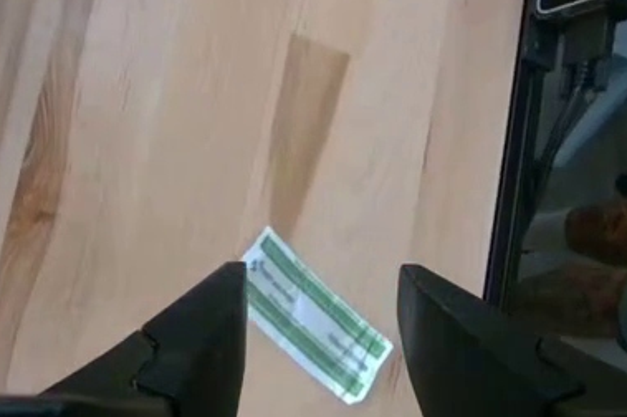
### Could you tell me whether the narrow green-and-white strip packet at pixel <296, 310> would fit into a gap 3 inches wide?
yes

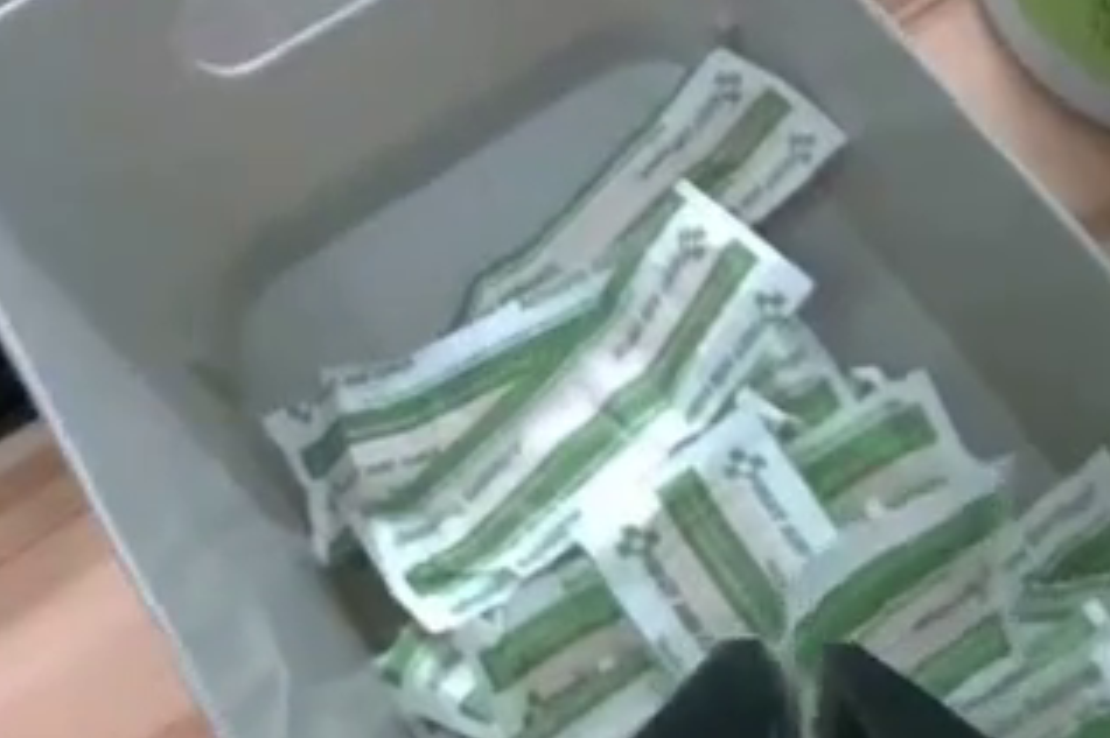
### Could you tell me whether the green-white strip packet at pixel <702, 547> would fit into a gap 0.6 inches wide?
no

